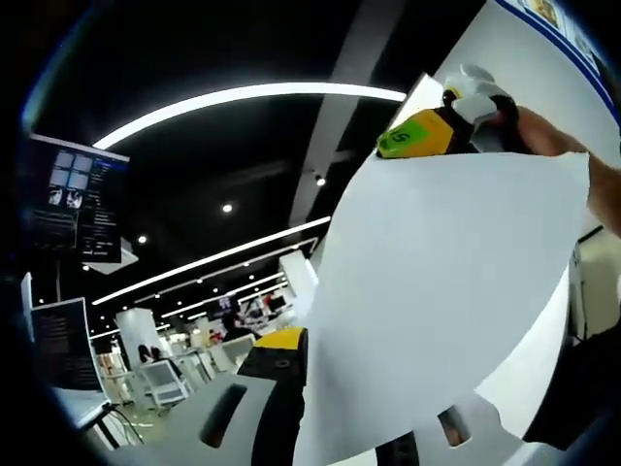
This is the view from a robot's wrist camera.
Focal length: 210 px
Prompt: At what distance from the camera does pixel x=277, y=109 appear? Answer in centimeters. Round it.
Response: Roughly 198 cm from the viewpoint.

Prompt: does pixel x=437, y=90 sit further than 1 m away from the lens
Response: yes

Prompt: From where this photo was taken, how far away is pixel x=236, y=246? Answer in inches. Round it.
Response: Close to 170 in.

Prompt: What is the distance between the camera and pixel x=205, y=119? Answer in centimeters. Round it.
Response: It's roughly 162 cm from the lens.

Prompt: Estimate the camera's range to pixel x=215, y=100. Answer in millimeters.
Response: 1168 mm.

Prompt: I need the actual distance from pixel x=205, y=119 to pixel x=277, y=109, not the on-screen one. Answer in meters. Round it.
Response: The distance is about 0.83 m.

